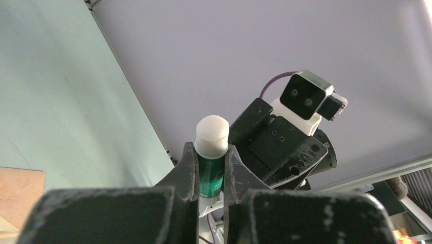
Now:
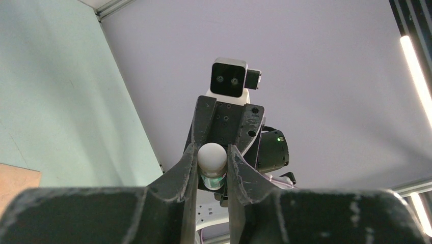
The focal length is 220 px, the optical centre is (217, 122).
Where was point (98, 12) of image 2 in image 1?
[88, 0]
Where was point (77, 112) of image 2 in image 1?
[76, 108]
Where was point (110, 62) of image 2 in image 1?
[106, 53]
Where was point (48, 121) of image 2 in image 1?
[46, 120]
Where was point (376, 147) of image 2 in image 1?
[391, 120]
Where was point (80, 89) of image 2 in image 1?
[76, 84]
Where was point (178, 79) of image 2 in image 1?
[177, 64]
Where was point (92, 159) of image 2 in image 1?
[96, 154]
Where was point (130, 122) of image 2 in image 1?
[133, 112]
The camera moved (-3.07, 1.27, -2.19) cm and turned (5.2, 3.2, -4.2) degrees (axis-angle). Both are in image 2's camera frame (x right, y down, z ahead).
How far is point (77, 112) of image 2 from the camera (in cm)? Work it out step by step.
Same point in image 1: (76, 108)
Lens distortion: small
Corrected for the turn = (76, 108) rotated by (-5.2, -3.2, 4.2) degrees = (59, 117)
Disparity in x = 59 - 77 = -18 px
Pixels from centre = 59 - 217 = -158 px
Depth = (focal length * move right - pixels from centre * move ahead) / disparity = (220 * (-3.07) - (-158) * (-2.19)) / (-18) = (-675.4 - 346.02) / (-18) = -1021.42 / (-18) = 56.7 cm
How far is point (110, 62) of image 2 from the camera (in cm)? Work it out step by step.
Same point in image 1: (106, 53)
Lens distortion: small
Corrected for the turn = (106, 53) rotated by (-5.2, -3.2, 4.2) degrees = (98, 64)
Disparity in x = 98 - 110 = -12 px
Pixels from centre = 98 - 217 = -119 px
Depth = (focal length * move right - pixels from centre * move ahead) / disparity = (220 * (-3.07) - (-119) * (-2.19)) / (-12) = (-675.4 - 260.61) / (-12) = -936.01 / (-12) = 78.0 cm
